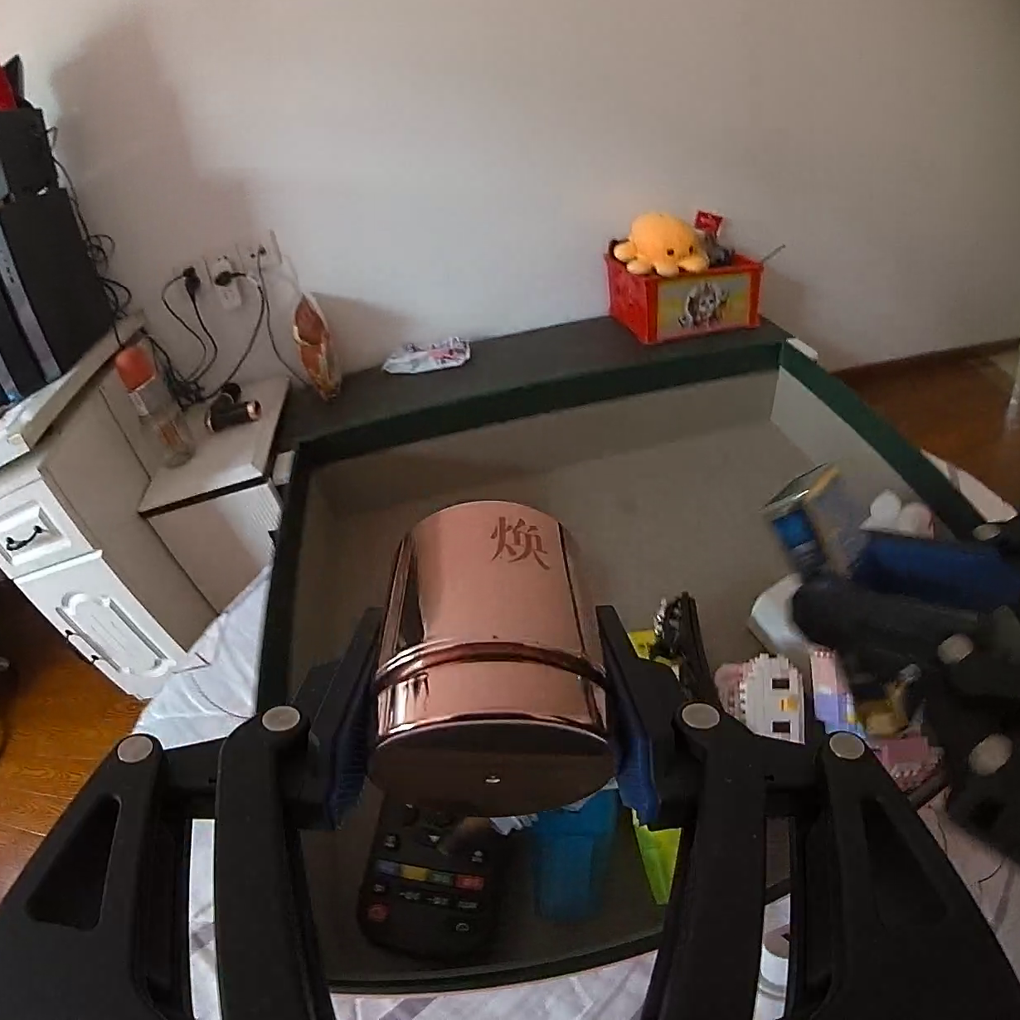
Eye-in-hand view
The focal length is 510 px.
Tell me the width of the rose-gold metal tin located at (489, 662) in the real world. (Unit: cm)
3.8 cm
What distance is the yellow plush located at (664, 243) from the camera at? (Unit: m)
0.919 m
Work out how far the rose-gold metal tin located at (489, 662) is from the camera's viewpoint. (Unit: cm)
7.5 cm
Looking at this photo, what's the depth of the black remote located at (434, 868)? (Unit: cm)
12.4 cm
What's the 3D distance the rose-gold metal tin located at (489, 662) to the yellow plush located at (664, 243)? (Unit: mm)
1062 mm
